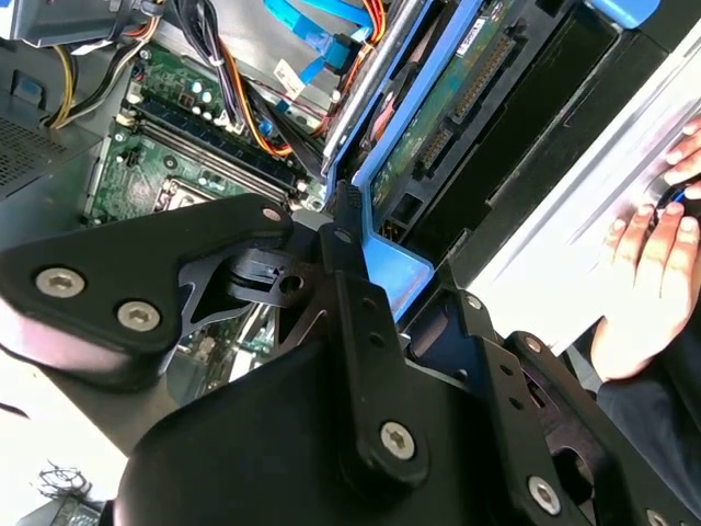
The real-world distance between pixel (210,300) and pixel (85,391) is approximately 41 mm.
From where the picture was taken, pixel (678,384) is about 529 mm away.
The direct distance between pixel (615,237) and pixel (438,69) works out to 360 mm.
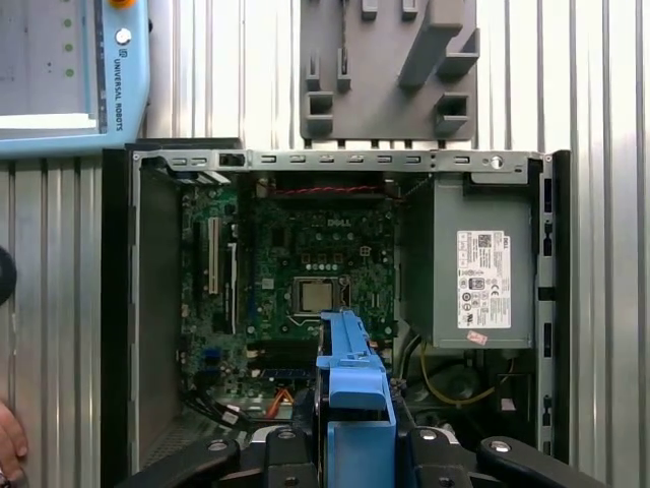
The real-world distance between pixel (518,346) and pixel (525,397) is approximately 41 mm.
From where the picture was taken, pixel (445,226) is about 320 mm away.
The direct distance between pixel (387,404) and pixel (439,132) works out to 399 mm.
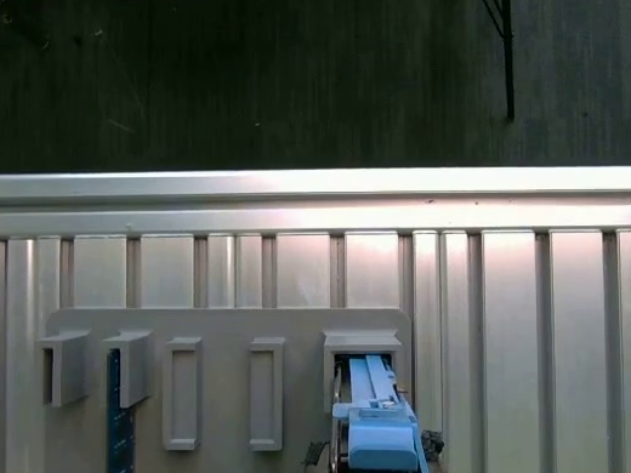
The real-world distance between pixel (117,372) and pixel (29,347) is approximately 70 mm.
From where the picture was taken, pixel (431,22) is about 1137 mm away.
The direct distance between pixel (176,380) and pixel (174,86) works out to 1017 mm.
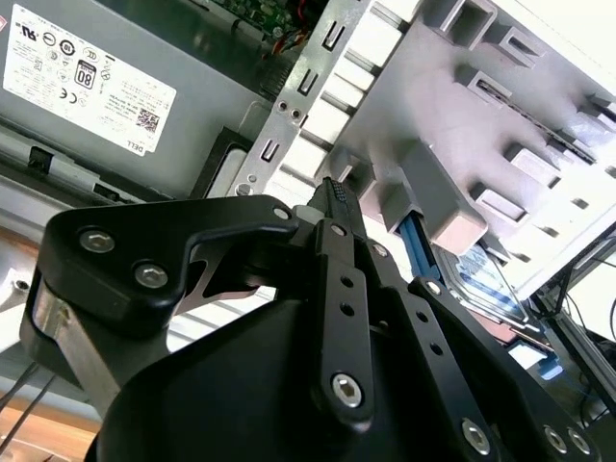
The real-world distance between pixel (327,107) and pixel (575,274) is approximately 1348 mm.
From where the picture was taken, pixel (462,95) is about 329 mm away.
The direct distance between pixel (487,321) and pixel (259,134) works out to 201 mm.
